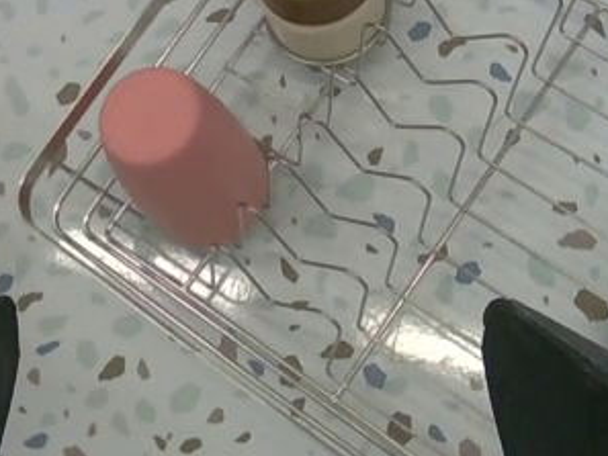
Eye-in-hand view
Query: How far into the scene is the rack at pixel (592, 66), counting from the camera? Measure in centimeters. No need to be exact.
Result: Somewhere near 49 cm.
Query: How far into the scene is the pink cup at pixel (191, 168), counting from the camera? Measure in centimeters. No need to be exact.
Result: Somewhere near 39 cm.
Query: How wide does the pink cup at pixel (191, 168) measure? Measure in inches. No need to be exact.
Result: About 3 in, judging by the image.
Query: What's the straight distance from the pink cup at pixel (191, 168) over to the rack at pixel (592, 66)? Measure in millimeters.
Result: About 264 mm, straight-line.
